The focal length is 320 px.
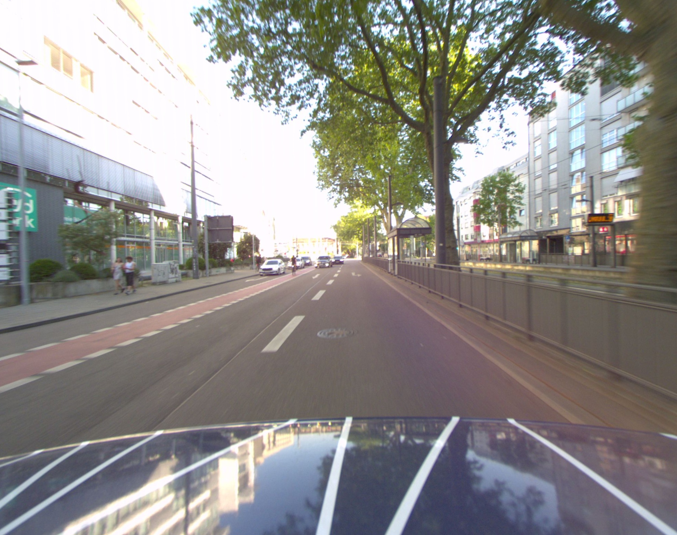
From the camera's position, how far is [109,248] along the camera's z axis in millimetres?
16441

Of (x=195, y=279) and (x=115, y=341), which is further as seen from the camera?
(x=195, y=279)

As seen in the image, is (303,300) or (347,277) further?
(347,277)

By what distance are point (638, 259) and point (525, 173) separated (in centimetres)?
5291

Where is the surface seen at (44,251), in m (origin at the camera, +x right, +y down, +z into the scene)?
(-18.70, -1.03, 20.78)

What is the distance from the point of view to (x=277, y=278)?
24953 millimetres

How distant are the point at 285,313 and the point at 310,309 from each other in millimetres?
812

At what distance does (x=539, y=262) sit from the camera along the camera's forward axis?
2799 centimetres

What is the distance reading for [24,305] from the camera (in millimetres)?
11608

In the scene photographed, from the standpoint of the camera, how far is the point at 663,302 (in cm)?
392

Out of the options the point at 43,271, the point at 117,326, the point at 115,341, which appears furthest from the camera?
the point at 43,271

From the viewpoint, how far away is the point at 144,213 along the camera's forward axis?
33340 millimetres

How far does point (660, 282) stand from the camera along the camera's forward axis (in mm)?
3930

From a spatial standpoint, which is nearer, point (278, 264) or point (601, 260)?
point (601, 260)

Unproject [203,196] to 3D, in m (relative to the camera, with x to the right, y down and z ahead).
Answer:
(-17.94, -9.48, 42.62)

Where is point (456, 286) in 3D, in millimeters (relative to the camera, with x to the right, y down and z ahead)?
(2748, 432, 7228)

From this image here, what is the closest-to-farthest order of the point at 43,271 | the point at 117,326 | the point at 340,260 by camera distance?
the point at 117,326
the point at 43,271
the point at 340,260

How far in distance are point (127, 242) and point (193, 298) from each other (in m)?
22.3

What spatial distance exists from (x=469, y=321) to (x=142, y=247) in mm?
35077

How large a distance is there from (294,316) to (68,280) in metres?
11.1

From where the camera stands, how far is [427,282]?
9.93 meters

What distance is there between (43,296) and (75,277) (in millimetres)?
1290

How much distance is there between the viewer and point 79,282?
14171 mm
